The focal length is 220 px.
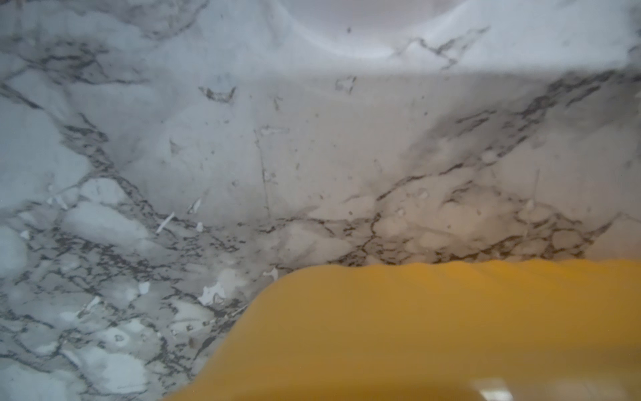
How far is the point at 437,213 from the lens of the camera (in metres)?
0.095

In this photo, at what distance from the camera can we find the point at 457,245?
0.319 feet

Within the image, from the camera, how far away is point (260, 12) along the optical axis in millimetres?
82

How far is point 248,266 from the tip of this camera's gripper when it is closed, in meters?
0.042

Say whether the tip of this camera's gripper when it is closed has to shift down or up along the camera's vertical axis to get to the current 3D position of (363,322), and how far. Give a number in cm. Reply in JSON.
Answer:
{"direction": "up", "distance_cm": 1.6}

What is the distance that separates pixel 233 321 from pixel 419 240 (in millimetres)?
92

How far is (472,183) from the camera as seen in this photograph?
0.304 feet

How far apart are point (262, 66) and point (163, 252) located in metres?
0.085

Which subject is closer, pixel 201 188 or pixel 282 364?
pixel 282 364

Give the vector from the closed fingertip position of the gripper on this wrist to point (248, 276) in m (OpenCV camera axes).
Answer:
(-0.034, -0.020, 0.006)

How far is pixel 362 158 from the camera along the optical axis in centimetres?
9.1

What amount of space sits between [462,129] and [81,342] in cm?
19.6

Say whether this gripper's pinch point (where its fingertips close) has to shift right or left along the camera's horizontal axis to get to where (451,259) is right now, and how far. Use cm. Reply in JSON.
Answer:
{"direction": "right", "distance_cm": 5.6}

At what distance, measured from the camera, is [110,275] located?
0.335 ft

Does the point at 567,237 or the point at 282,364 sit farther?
the point at 567,237

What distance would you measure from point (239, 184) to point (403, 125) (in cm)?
7.0

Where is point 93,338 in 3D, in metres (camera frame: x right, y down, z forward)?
(-0.112, 0.060, 0.108)

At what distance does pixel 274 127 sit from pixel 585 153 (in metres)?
0.125

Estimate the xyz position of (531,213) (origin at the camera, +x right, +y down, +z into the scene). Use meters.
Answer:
(0.088, 0.003, 0.095)

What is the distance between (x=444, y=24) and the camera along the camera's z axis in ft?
0.269

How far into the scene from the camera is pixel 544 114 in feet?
0.287

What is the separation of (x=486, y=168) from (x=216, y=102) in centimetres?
11.1

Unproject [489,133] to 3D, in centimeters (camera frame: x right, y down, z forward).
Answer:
(6.6, -2.6, 8.9)

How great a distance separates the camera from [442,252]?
0.098 metres

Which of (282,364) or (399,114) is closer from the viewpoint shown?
(282,364)
